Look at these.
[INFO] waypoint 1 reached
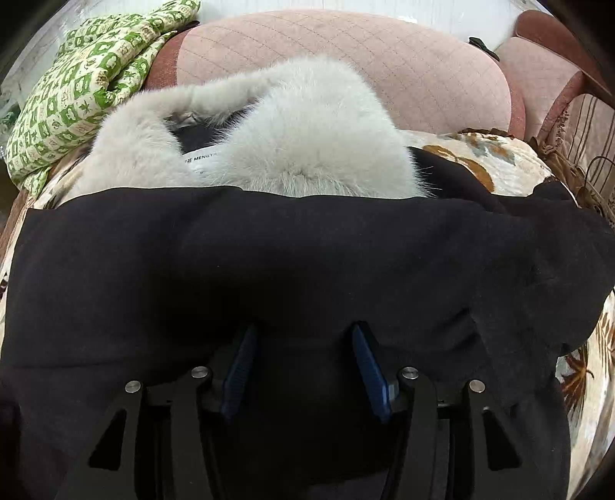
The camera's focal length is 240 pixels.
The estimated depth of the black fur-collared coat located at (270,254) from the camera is 4 inches.
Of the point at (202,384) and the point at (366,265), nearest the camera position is the point at (202,384).
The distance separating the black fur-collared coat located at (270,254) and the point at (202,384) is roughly 2 inches.
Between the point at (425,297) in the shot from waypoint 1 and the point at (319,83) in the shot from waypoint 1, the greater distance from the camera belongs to the point at (319,83) in the shot from waypoint 1.
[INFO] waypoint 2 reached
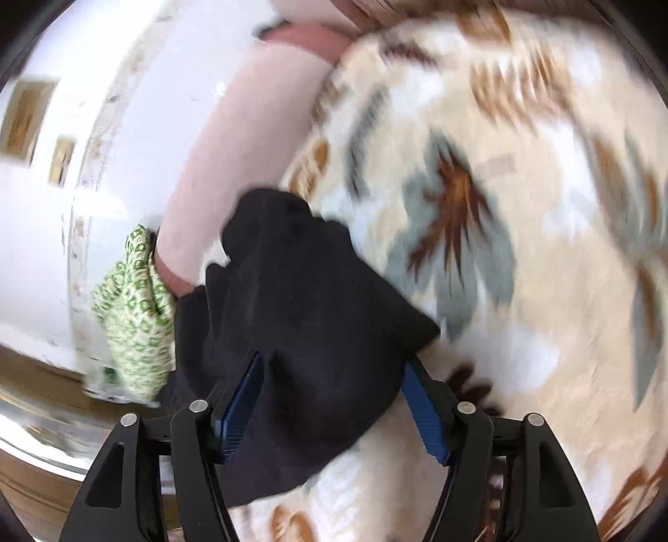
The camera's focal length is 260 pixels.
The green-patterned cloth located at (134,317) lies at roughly 20 inches from the camera.
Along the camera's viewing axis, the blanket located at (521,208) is 5 inches out.
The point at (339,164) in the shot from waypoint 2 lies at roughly 13 inches from the camera.
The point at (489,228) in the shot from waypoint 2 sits 6 inches from the camera.
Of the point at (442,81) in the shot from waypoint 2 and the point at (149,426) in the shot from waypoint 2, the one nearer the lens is the point at (149,426) in the shot from waypoint 2.
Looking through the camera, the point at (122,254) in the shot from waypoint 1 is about 4 inches away.
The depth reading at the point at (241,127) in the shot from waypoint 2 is 18 inches.
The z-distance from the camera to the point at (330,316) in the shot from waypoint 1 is 4 inches.
